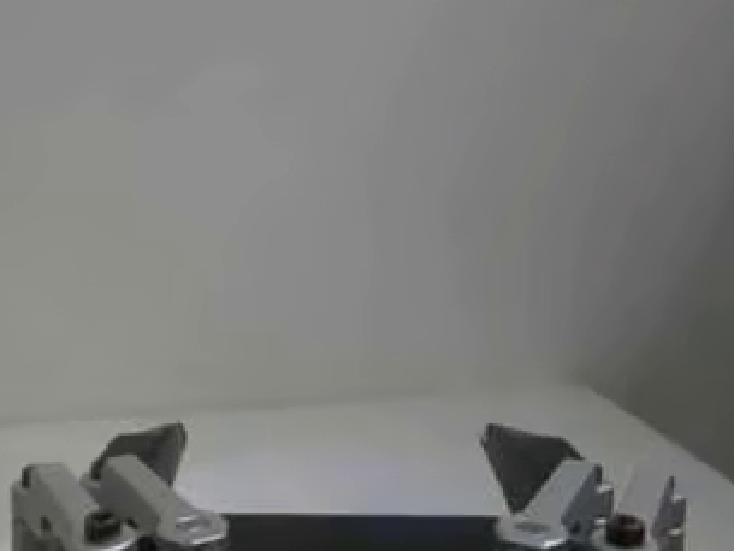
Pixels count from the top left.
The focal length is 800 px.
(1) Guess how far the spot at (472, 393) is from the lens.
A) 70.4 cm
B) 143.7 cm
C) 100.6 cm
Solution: A
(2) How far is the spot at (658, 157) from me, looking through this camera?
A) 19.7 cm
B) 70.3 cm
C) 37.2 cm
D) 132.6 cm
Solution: B
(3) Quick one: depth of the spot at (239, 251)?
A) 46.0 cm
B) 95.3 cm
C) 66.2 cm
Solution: C
